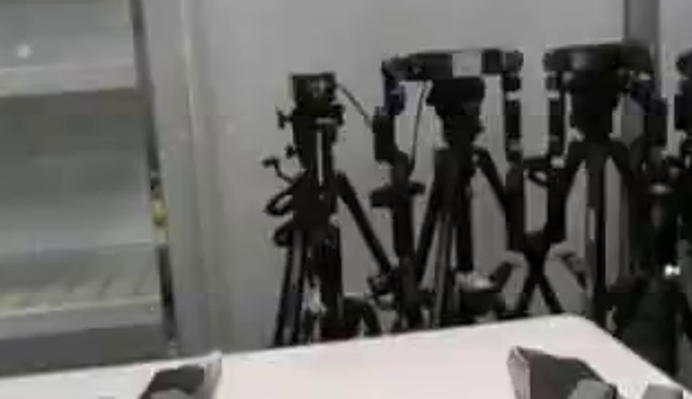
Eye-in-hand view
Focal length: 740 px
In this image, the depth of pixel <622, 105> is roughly 1.355 m.
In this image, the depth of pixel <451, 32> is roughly 1.721 m.
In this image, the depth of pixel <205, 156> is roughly 1.629 m.
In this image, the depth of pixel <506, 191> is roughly 1.391 m.
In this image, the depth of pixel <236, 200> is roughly 1.663 m.
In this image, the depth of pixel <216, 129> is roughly 1.639 m.
